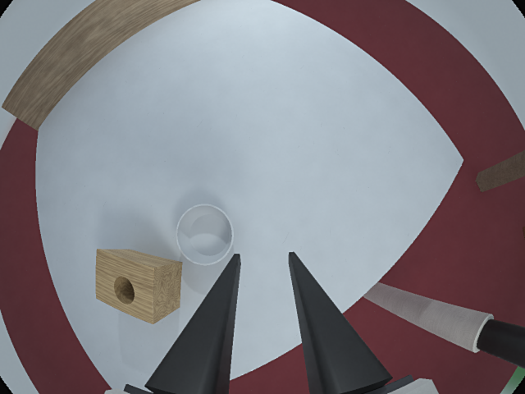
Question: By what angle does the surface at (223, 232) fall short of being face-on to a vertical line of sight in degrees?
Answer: ~1 degree

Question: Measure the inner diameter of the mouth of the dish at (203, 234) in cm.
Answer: ~6.7 centimeters

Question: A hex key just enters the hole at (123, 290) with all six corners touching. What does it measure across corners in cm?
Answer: ~3.2 centimeters

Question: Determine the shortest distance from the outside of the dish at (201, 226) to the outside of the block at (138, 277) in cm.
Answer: ~1.7 centimeters

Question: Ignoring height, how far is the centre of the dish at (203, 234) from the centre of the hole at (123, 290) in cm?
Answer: ~10.5 centimeters

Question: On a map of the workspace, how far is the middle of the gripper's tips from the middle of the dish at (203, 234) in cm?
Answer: ~7.4 centimeters

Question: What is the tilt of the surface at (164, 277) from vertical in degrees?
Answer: ~0 degrees

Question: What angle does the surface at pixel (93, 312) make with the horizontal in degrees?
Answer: ~0 degrees

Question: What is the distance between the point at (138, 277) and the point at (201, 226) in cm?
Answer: ~10.1 centimeters

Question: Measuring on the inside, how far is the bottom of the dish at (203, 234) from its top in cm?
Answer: ~2.0 centimeters

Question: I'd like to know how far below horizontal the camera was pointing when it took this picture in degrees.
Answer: ~77 degrees

